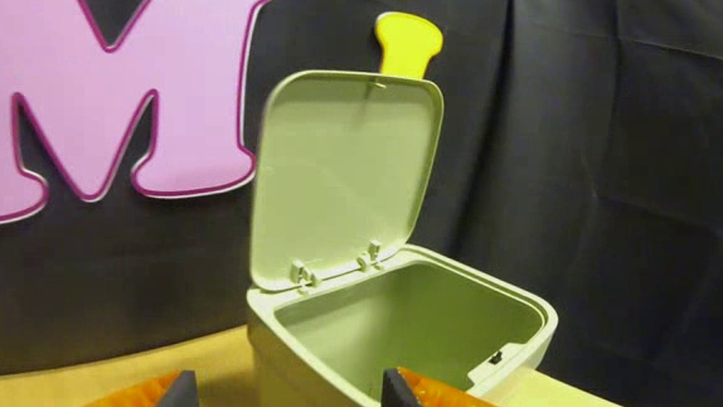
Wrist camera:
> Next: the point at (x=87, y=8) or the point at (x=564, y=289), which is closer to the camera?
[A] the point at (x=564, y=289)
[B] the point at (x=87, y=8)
[B] the point at (x=87, y=8)
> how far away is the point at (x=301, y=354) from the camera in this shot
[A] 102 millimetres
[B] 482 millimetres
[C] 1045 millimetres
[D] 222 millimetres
[D] 222 millimetres
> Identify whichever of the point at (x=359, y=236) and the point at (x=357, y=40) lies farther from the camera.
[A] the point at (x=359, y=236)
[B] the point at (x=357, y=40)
[B] the point at (x=357, y=40)
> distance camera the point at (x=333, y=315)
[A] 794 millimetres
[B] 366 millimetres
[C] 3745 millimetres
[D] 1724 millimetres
[B] 366 millimetres
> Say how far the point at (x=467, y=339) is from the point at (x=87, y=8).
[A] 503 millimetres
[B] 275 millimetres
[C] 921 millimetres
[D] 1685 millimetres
[A] 503 millimetres
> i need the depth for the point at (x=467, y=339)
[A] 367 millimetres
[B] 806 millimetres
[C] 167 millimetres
[A] 367 millimetres
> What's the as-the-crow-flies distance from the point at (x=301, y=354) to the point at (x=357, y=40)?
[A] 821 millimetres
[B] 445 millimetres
[B] 445 millimetres
